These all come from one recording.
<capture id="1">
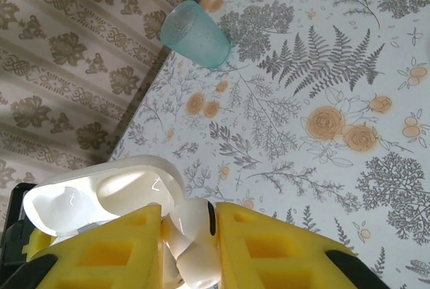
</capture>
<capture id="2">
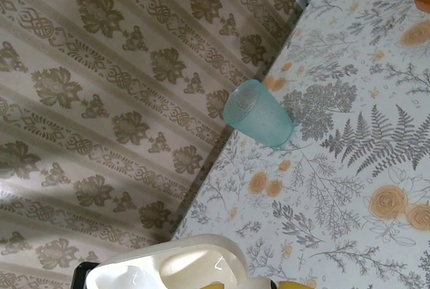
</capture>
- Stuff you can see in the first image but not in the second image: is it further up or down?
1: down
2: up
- 1
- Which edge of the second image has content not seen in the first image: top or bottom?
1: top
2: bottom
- 1
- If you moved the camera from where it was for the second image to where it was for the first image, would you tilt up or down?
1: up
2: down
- 2
